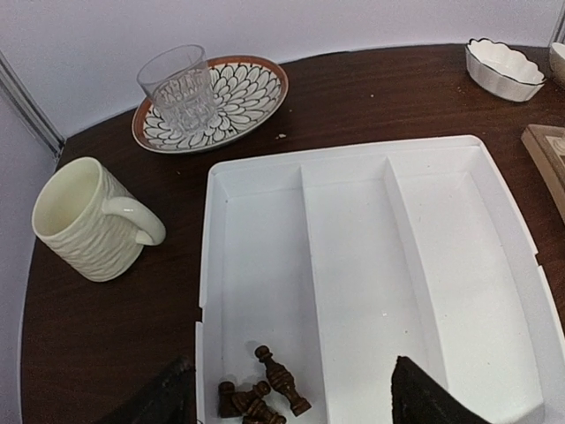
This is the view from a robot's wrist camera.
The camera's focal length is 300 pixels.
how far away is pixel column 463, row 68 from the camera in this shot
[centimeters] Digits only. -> 39.2
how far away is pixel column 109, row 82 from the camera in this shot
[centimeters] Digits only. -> 39.7
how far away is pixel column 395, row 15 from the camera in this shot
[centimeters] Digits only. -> 41.1
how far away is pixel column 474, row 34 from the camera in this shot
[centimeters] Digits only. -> 45.2
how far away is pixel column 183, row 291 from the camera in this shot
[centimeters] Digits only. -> 24.7
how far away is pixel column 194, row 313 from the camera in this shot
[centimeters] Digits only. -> 23.5
